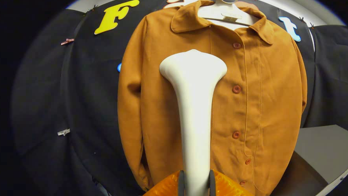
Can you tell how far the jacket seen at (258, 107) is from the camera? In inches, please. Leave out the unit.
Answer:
8.0
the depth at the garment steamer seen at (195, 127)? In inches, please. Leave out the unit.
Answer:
5.0
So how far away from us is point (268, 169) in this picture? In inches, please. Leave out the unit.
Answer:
7.6
